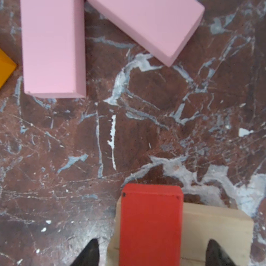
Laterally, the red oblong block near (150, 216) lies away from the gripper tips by 1 mm right.
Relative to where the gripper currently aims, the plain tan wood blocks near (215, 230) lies 36 mm right and 4 mm up.
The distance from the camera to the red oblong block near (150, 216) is 87 mm.
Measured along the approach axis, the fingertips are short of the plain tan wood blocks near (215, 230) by 7 mm.
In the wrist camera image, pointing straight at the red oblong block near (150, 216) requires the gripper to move up.
